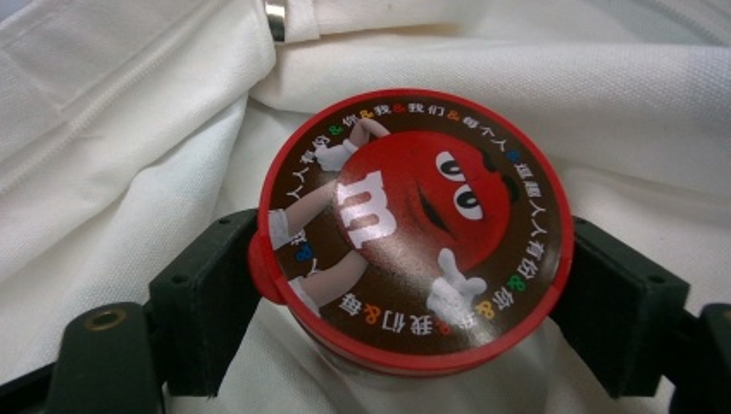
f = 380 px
- Let me check the distance from the surface at (483, 282) to the surface at (676, 232).
- around 8.4 centimeters
- Depth of the surface at (318, 307) from the viewer?
- around 6.7 centimeters
- Who is nearer to the camera, the surface at (483, 282) or the surface at (61, 54)?
- the surface at (483, 282)
- is the surface at (542, 275) more distant from the lens than the surface at (557, 380)
- no
- Depth to the surface at (635, 18), please.
- around 12.0 centimeters
- Where along the depth axis is the surface at (676, 232), counting from the camera?
- around 11.1 centimeters
